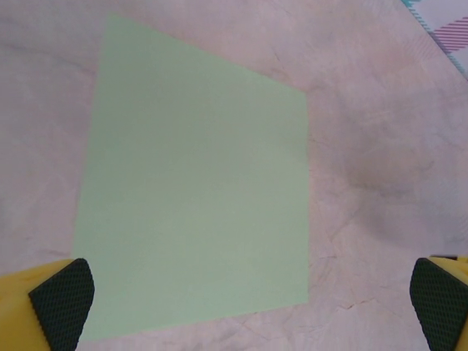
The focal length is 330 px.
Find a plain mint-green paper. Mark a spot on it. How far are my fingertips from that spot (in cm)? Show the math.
Where the fingertips would meet: at (250, 275), depth ≈ 9.3 cm
Plain mint-green paper: at (191, 225), depth ≈ 22.7 cm
Ahead = object depth - fingertip depth = 22.7 - 9.3 = 13.4 cm
Right of the fingertips ≈ -3.9 cm
Down from the fingertips ≈ 1.6 cm
Total distance = √(ahead² + right² + down²) = √(13.4² + (-3.9)² + 1.6²) = 14.0 cm
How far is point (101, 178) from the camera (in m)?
0.193
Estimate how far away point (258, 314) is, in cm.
25.1
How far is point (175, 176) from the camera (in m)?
0.225
